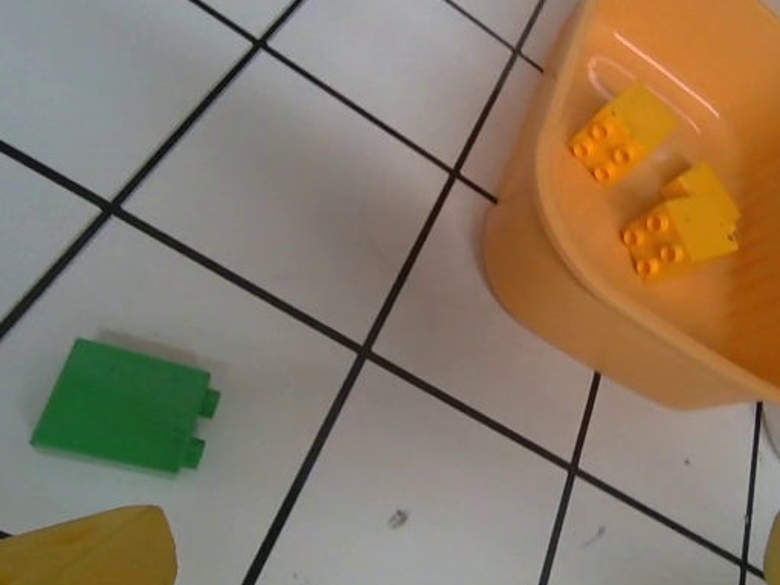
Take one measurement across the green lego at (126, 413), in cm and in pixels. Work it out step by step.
Real size ~ 3.1 cm
Opposite edges: (114, 462), (141, 354)
Apparent size = sqrt((141 - 114)**2 + (462 - 354)**2) = 111 px
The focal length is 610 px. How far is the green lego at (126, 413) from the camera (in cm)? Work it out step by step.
Depth = focal length * real size / apparent size = 610 * 3.1 / 111 = 17.0 cm
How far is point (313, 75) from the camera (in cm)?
26.1
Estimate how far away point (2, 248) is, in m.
0.18
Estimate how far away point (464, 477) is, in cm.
22.8
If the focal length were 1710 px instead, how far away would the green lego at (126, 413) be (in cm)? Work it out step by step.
Depth = focal length * real size / apparent size = 1710 * 3.1 / 111 = 47.8 cm
